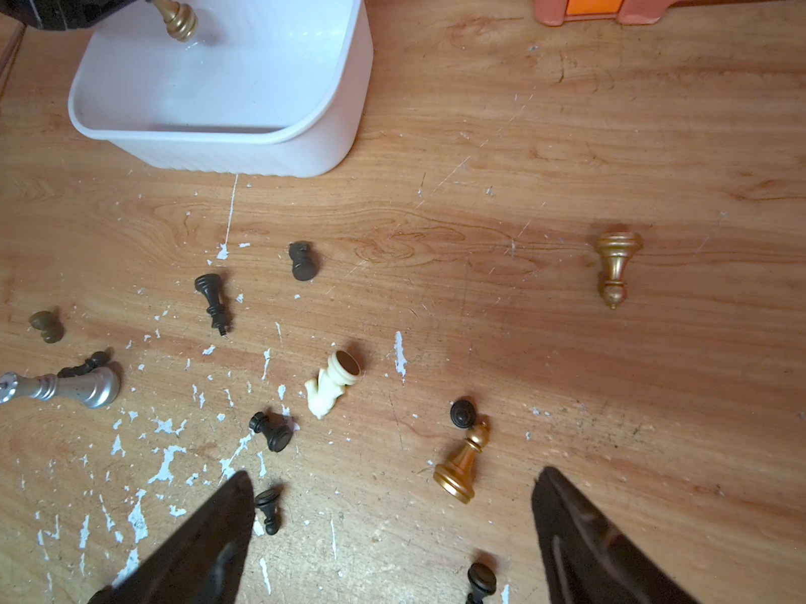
Input: For someone looking through this camera's viewfinder, is the small black pawn near (x=277, y=435) on their right or left?
Output: left
Input: If a wiper moved rightward across the whole photo, which would it pass later, the gold pawn near (x=616, y=246) or the small black pawn near (x=277, y=435)?
Output: the gold pawn
Input: Which of the gripper's sides, right or left, faces away from the gold pawn near (x=616, y=246) from the wrist camera's view?
Output: left
